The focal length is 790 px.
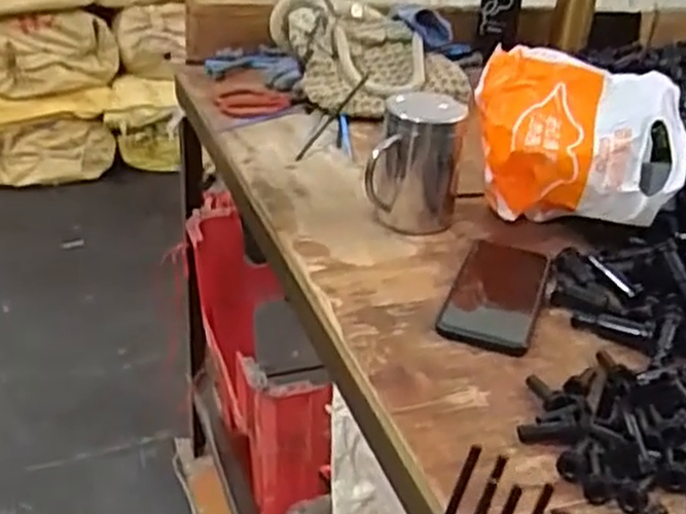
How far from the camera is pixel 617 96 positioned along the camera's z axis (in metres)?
0.744

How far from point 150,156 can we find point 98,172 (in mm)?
156

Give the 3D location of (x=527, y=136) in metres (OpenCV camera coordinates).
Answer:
(0.169, -0.111, 0.725)

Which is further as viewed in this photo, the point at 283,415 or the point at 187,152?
the point at 187,152

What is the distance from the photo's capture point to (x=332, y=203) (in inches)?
32.32

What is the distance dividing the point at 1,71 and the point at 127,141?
37.7 centimetres

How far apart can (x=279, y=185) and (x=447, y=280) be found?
231 mm

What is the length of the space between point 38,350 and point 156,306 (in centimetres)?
26.0

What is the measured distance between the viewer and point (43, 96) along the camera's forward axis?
2203mm

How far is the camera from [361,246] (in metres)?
0.741

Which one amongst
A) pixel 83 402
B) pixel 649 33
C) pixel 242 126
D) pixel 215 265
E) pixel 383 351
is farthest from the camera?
pixel 83 402

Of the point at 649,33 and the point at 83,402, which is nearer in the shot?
the point at 649,33

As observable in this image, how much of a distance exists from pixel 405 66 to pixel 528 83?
0.351m

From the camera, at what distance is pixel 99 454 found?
145.3 cm

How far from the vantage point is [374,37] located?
3.597 feet

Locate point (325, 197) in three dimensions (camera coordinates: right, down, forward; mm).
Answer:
(-18, -62, 828)

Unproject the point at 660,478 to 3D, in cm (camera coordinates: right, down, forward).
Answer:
(20.1, 14.0, 49.9)

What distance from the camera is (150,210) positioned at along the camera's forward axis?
2.214 meters

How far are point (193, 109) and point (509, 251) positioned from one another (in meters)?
0.470

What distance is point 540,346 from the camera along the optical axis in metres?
0.621

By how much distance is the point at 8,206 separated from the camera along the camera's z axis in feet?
7.345

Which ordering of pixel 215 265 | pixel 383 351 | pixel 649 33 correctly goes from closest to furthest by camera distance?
pixel 383 351 → pixel 215 265 → pixel 649 33

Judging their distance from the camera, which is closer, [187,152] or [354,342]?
[354,342]
